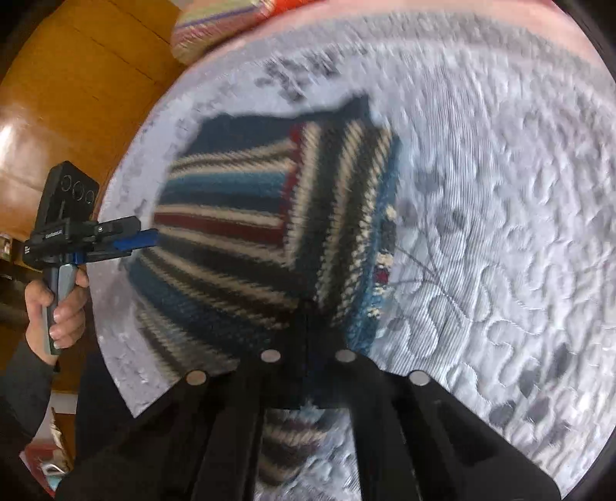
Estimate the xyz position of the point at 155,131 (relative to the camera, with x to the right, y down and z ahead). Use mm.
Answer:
(-413, -327, 477)

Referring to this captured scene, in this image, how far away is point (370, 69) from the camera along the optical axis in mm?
232

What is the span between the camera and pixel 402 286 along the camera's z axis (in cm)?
15.5

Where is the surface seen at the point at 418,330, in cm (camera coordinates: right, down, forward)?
(7.4, 5.2, 14.4)

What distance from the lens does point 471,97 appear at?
0.166m

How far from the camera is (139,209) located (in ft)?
1.251

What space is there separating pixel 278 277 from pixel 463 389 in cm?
15.4

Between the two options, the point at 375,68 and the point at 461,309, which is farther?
the point at 375,68

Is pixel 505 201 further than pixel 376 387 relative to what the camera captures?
Yes

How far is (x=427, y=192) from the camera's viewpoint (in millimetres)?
162

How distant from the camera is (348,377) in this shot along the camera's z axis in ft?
0.238

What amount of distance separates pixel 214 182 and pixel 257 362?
16.6cm

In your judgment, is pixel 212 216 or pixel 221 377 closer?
pixel 221 377

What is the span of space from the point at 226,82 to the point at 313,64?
215 millimetres

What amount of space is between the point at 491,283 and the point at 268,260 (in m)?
0.154

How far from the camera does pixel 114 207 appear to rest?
0.484 m

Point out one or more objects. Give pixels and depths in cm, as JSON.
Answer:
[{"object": "pale grey quilted bed cover", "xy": [501, 216], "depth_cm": 13.8}]

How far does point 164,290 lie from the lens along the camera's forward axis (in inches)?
7.40
